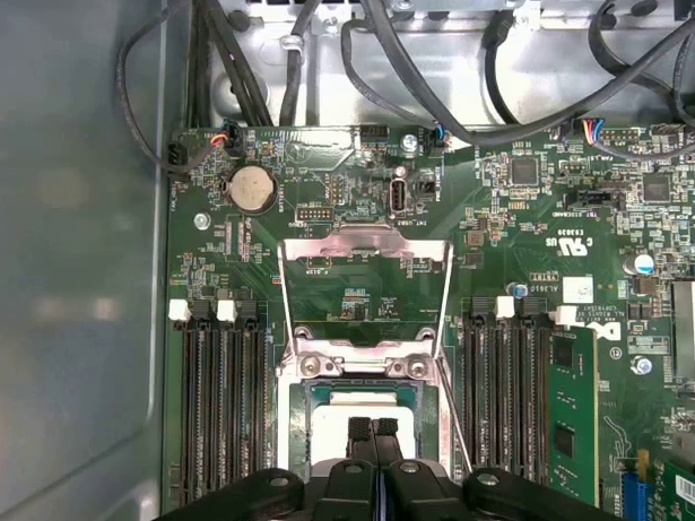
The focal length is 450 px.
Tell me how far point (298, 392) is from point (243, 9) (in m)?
0.185

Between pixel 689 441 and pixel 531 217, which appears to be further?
pixel 531 217

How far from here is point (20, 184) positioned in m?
0.119

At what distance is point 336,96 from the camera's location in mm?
221

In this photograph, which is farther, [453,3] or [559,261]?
[559,261]

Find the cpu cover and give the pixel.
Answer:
(327, 252)

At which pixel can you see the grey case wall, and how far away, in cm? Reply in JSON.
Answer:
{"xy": [69, 269], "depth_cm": 14.2}

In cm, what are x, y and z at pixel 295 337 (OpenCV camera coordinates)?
(-2.2, 3.3, 19.3)

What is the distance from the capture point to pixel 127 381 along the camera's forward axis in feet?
0.579

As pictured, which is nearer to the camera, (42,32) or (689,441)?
(42,32)

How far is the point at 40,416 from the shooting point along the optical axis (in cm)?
12.9

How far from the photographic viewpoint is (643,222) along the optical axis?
0.197 meters

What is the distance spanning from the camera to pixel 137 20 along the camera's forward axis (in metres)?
0.183

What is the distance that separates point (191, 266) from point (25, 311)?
0.277ft

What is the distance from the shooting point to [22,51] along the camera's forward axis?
4.70 inches

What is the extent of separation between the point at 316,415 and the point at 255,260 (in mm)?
73

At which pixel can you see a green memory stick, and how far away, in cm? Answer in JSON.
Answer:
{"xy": [570, 405], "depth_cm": 17.2}

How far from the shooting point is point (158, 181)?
0.200 m

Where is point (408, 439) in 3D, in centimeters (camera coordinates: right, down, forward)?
(2.5, 7.4, 18.6)

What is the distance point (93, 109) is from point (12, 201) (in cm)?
5.3
